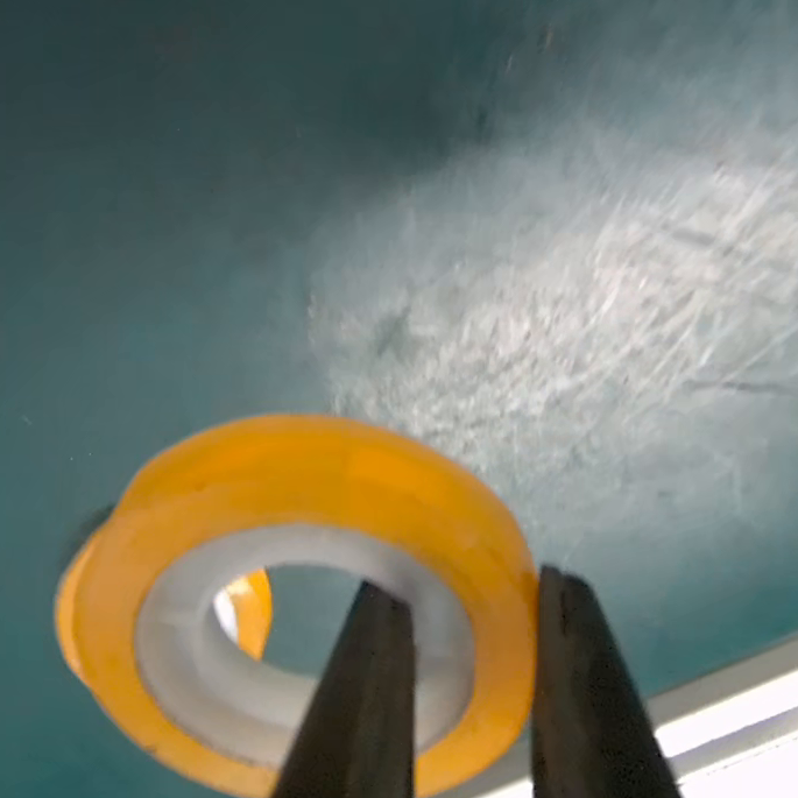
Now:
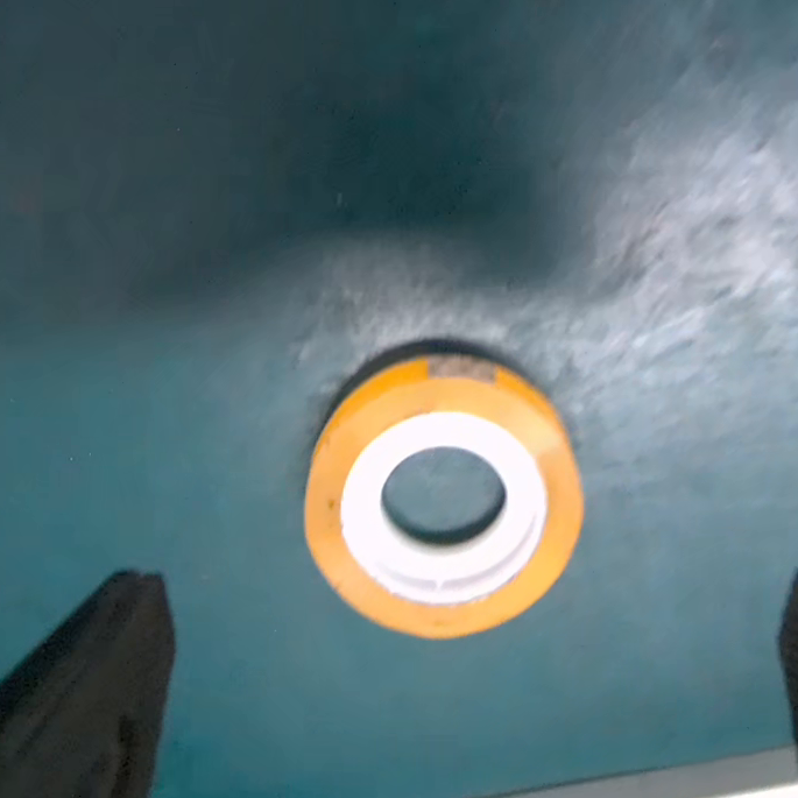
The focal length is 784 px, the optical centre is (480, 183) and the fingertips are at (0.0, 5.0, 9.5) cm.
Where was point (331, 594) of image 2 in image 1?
[147, 757]
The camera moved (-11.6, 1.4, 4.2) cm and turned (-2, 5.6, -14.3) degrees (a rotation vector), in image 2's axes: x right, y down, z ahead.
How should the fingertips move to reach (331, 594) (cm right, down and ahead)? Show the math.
In image 1: (147, 757)
Lens distortion: small
With the camera's turn undone = (147, 757) rotated by (2, -5.6, 14.3) degrees = (-74, 635)
Disparity in x = -74 - 331 = -405 px
Pixels from centre = -74 - 480 = -554 px
Depth = (focal length * move right - pixels from centre * move ahead) / disparity = (784 * (-11.6) - (-554) * 4.2) / (-405) = (-9094.4 - (-2326.8)) / (-405) = -6767.6 / (-405) = 16.7 cm
Right of the camera: about -3.2 cm
Down from the camera: about 8.2 cm
Offset = (right, down, depth) - fingertips = (-3.2, 8.2, 16.7) - (0.0, 5.0, 9.5) = (-3.2, 3.2, 7.2) cm
If I closed now, would that point be between the fingertips? no
